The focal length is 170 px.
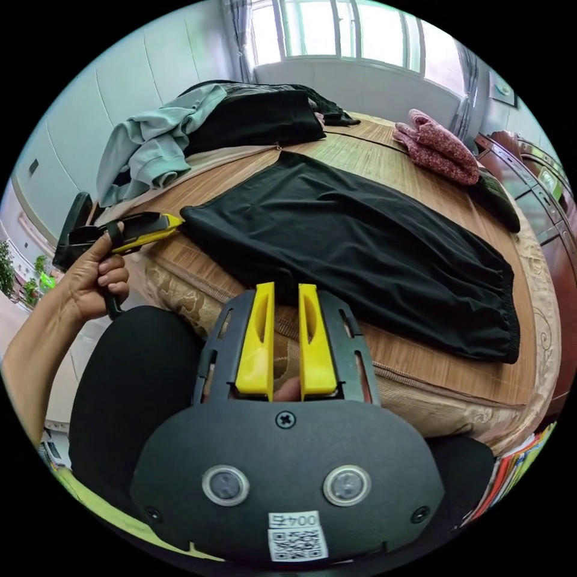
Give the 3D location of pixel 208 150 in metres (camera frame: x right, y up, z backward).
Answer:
(-0.286, 0.494, -0.415)

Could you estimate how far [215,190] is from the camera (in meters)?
0.336

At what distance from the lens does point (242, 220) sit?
0.269 m

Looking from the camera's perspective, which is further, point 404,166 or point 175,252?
point 404,166

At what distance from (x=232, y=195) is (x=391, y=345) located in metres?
0.392

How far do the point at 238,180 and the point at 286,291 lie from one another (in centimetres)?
34.2

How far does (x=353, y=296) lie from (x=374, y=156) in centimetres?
54.8

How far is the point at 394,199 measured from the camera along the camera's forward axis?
26.5cm

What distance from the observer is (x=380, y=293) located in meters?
0.190

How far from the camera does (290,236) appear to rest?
0.246m

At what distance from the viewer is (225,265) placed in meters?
0.222

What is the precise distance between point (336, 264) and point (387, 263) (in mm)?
75

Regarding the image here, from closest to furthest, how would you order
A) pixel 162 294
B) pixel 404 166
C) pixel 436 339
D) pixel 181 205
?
1. pixel 436 339
2. pixel 162 294
3. pixel 181 205
4. pixel 404 166

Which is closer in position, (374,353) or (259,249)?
(374,353)

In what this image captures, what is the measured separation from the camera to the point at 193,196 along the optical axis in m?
0.336

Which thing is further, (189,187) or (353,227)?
(189,187)

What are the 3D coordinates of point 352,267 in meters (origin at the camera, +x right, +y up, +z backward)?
(0.084, 0.034, -0.214)

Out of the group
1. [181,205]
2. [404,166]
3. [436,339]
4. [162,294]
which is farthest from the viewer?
[404,166]

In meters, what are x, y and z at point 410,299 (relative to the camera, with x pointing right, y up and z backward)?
(0.156, -0.008, -0.183)

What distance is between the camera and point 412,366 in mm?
157

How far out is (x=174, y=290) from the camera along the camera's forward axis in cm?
22.6

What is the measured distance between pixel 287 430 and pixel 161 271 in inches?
12.12

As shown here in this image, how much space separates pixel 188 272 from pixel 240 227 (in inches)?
4.41
